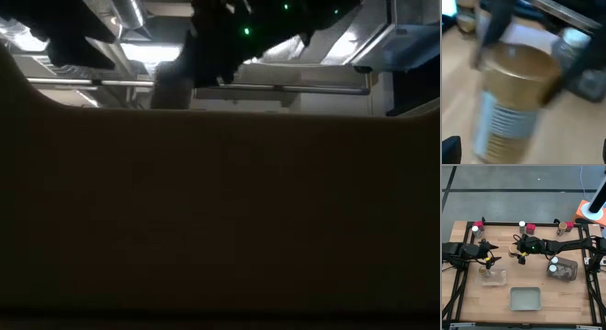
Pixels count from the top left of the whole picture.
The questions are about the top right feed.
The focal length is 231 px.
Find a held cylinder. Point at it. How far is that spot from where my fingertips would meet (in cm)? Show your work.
Where the fingertips would meet: at (527, 148), depth: about 11.0 cm
Held cylinder: at (510, 106), depth: about 16.6 cm
Ahead = object depth - fingertip depth = 16.6 - 11.0 = 5.6 cm
Right of the fingertips: about -0.7 cm
Down from the fingertips: about -2.0 cm
Distance = sqrt(ahead^2 + right^2 + down^2) = sqrt(5.6^2 + (-0.7)^2 + (-2.0)^2) = 6.0 cm
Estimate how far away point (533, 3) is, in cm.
19.8
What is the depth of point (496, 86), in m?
0.162
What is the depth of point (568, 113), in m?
0.436
